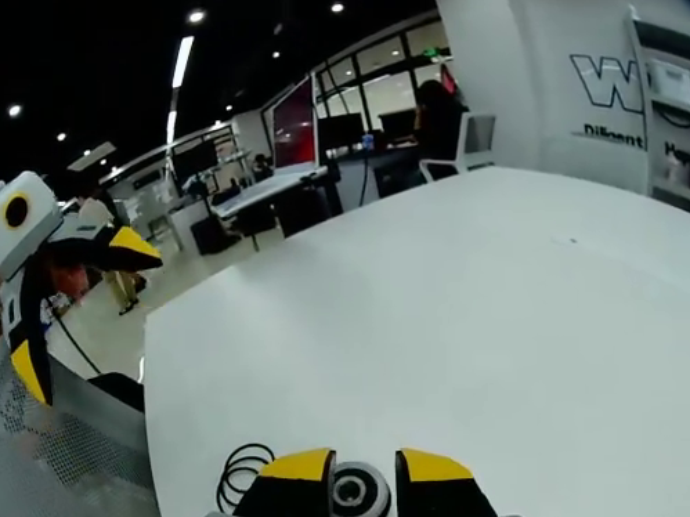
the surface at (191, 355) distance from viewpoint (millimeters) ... 309
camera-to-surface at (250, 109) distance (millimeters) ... 4640
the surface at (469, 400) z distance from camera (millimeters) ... 178
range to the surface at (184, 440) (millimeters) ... 193
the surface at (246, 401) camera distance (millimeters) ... 226
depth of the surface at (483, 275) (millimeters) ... 322
